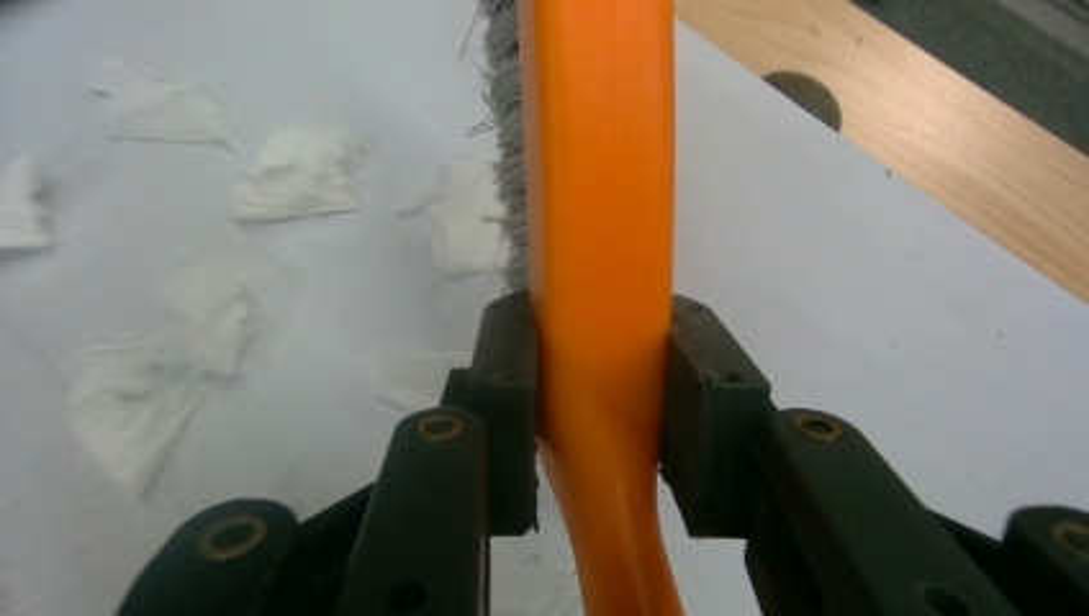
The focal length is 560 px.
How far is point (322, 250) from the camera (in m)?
0.226
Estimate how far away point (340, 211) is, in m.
0.231
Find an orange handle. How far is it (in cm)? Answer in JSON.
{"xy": [594, 44], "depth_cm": 8.0}
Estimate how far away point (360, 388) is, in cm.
21.0
